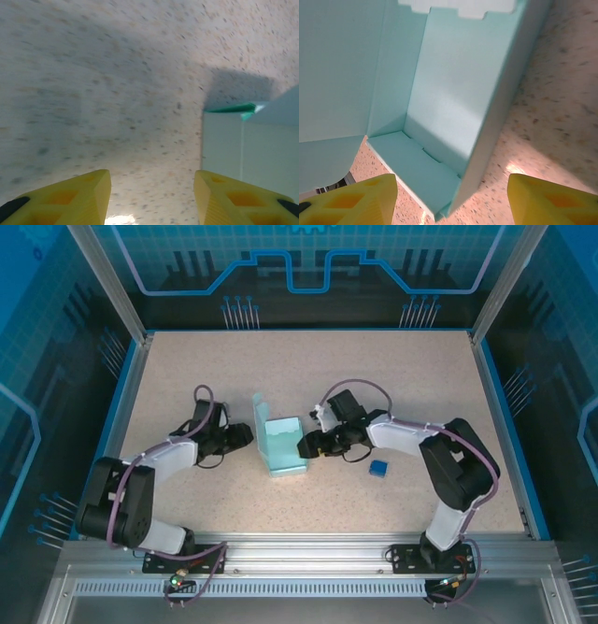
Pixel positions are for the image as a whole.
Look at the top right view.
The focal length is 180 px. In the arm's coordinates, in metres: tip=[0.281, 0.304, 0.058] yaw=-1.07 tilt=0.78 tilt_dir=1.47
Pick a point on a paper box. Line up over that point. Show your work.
Paper box: pixel (448, 94)
Going straight down, the gripper lands at: (486, 164)
Error right in the image ≈ -0.042 m
Error up in the image ≈ 0.049 m
Image right, in the arm's axes = (cos(yaw), sin(yaw)) = (cos(-1.07), sin(-1.07)) = (0.480, -0.877)
Image up, in the arm's axes = (-sin(yaw), cos(yaw)) = (0.877, 0.480)
Move = error right * image right + error up * image up = -0.042 * (0.480, -0.877) + 0.049 * (0.877, 0.480) = (0.023, 0.060) m
Goal = tip + move = (0.281, 0.304) + (0.023, 0.060) = (0.304, 0.364) m
Length of the move = sqrt(0.023^2 + 0.060^2) = 0.064 m
Lined up already (within 0.02 m)? 0.064 >= 0.02, so no
